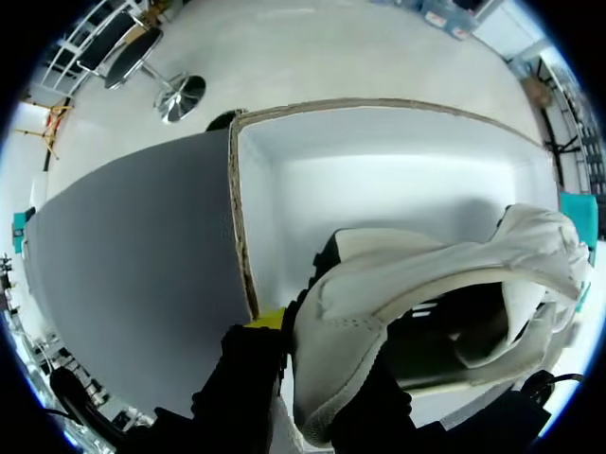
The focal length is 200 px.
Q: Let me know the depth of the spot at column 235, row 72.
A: About 88.7 cm.
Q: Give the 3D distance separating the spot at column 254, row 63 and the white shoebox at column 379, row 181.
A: Roughly 127.4 cm.
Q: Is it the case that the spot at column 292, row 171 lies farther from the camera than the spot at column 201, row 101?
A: no
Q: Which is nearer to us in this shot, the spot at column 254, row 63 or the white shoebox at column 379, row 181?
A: The white shoebox at column 379, row 181, by the look of it.
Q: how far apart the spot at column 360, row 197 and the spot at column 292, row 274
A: Roughly 9.5 cm.
